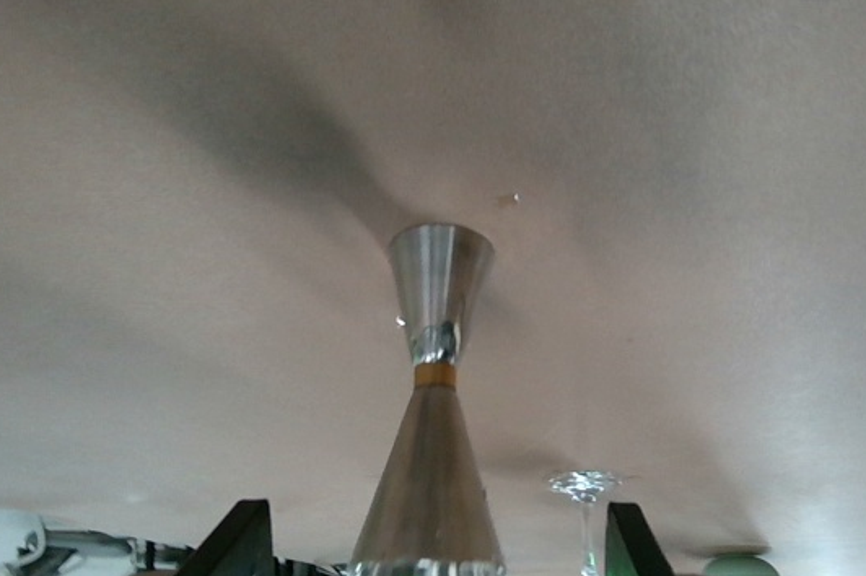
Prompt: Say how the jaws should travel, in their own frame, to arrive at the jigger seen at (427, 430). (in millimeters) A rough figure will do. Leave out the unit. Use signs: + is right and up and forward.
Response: (-5, 20, 36)

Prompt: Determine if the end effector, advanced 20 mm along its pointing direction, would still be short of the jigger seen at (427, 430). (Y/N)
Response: Y

